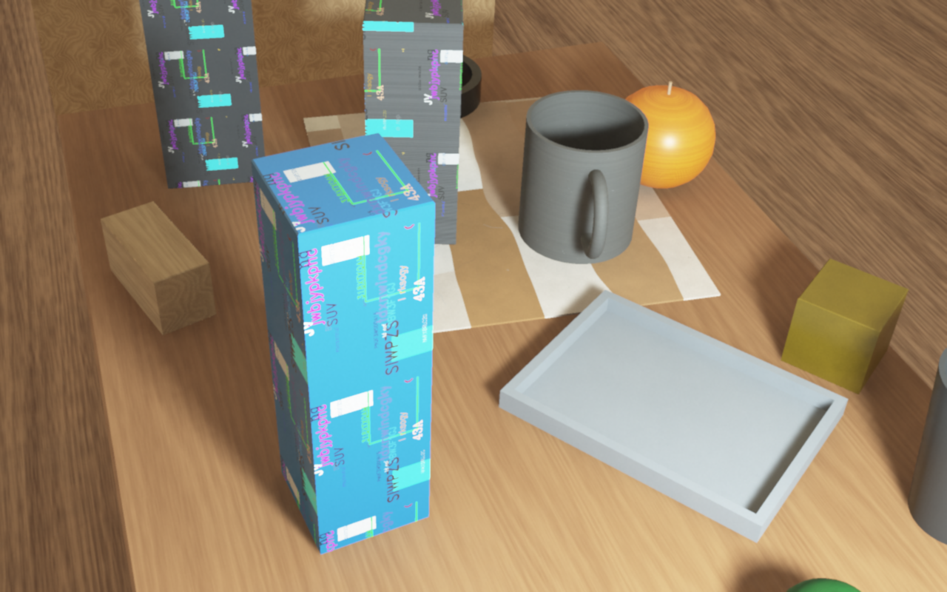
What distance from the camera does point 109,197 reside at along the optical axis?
888 mm

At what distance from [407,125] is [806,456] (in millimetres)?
339

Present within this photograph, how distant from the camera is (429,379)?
587 millimetres

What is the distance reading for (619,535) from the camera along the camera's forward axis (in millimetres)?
650

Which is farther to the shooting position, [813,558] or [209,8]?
[209,8]

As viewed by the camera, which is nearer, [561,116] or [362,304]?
[362,304]

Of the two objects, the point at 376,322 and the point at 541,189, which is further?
the point at 541,189

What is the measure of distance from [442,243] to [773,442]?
284 millimetres

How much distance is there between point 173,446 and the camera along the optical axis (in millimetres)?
689

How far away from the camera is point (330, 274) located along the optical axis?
1.693ft

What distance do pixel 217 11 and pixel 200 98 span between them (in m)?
0.070

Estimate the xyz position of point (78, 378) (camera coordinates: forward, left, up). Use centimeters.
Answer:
(172.4, 59.0, -12.3)

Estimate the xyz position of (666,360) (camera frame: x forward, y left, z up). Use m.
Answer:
(0.760, -0.127, -0.042)

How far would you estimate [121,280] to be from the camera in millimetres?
803

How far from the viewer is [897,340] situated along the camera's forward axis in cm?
186.5

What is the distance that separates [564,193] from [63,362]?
1.179m

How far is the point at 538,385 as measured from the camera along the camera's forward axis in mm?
736
